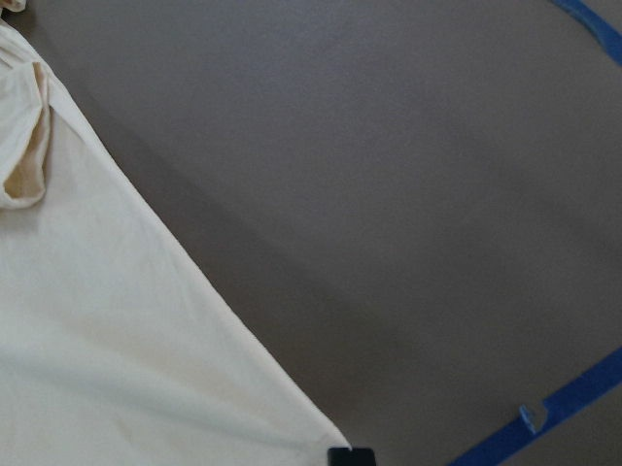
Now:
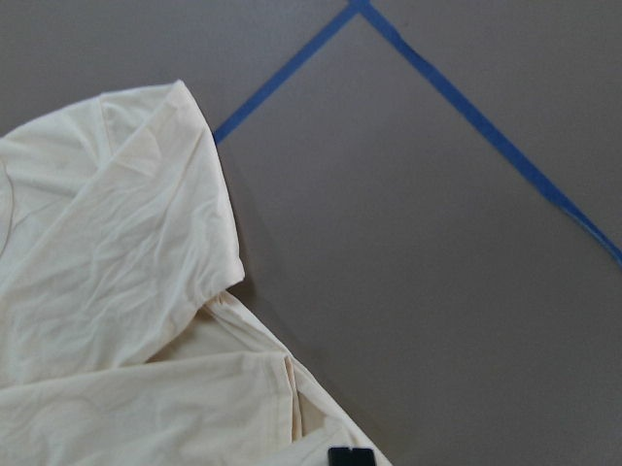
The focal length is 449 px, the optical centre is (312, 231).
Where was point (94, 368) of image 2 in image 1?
out of view
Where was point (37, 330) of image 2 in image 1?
out of view
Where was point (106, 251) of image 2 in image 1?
out of view
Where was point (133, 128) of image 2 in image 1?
out of view
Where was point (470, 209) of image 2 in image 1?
out of view
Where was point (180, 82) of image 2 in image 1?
out of view
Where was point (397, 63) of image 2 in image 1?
out of view
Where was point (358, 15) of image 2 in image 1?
out of view
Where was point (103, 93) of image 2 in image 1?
out of view
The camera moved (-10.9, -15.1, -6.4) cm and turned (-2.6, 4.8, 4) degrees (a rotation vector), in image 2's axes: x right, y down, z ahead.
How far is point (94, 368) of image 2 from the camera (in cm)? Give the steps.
Match in image 1: out of view, so can't triangulate
Depth by eye ≈ 33.9 cm
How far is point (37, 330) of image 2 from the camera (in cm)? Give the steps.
Match in image 1: out of view, so can't triangulate
Depth by eye ≈ 35.2 cm
